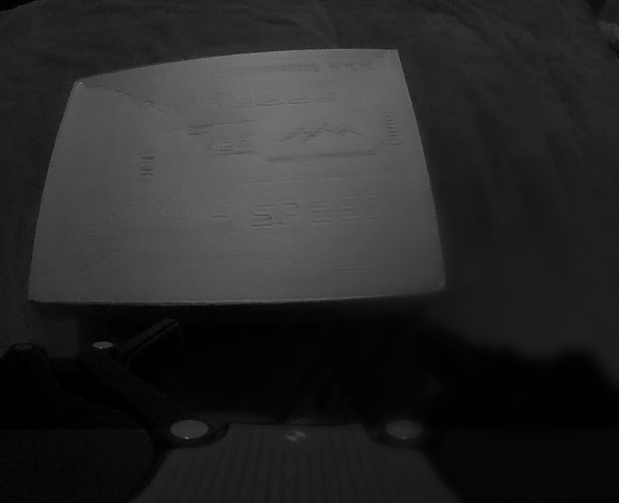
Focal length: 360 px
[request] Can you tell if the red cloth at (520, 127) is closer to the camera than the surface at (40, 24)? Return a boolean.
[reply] True
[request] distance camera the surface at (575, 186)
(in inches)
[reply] 14.6 inches
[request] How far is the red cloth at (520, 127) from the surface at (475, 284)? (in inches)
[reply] 8.9 inches
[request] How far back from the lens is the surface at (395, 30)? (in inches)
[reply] 17.7 inches
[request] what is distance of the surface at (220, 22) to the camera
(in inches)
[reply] 18.1 inches
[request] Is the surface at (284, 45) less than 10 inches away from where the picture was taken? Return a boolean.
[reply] False
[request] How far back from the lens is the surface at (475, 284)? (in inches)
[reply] 13.2 inches
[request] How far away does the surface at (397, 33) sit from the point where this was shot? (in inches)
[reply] 17.6 inches
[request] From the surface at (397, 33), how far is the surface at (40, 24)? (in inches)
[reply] 27.7 inches
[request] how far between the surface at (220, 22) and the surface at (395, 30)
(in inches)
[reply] 10.1 inches
